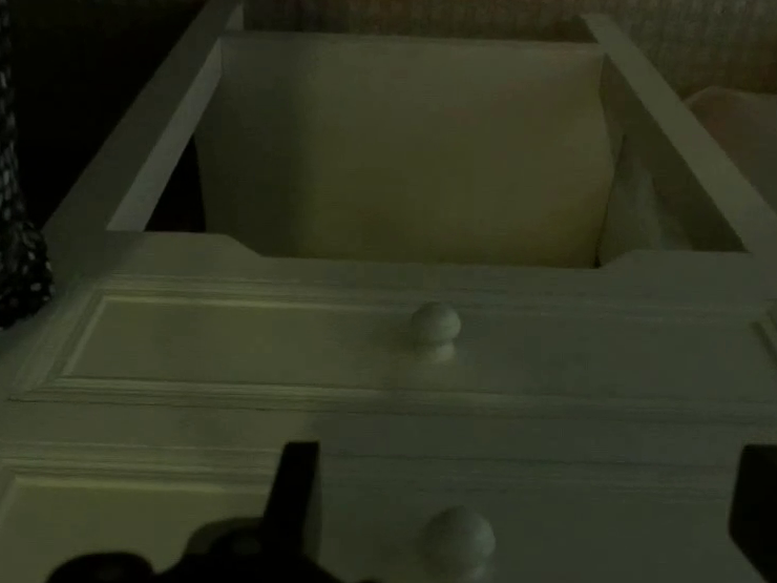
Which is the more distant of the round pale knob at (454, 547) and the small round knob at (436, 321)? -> the small round knob
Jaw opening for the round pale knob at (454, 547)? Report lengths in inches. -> 0.8 inches
